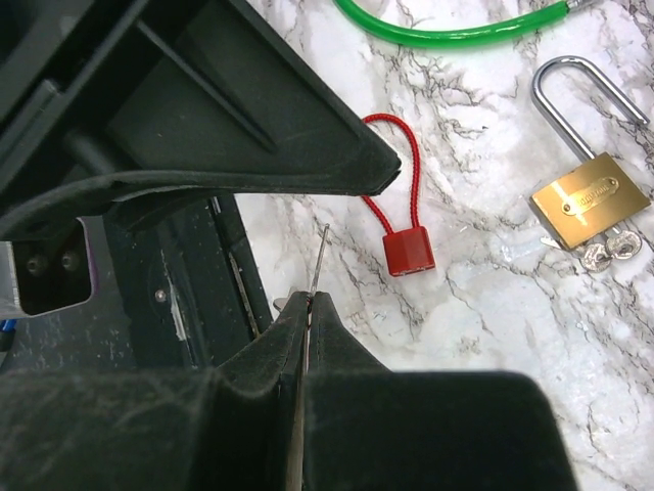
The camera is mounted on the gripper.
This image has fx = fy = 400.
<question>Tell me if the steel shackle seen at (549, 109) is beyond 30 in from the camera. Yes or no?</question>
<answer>no</answer>
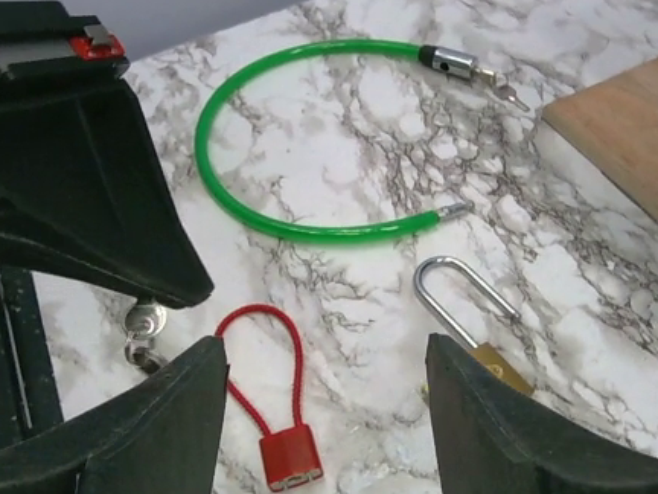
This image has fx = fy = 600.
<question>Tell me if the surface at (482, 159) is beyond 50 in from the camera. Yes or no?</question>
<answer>no</answer>
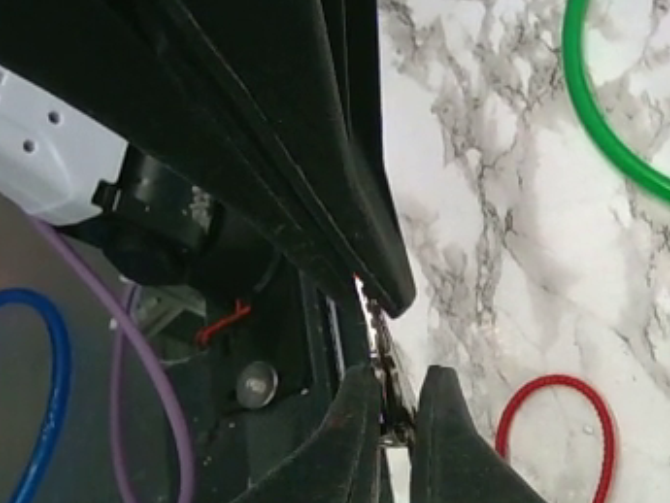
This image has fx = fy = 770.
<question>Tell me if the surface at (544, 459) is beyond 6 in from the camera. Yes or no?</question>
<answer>yes</answer>
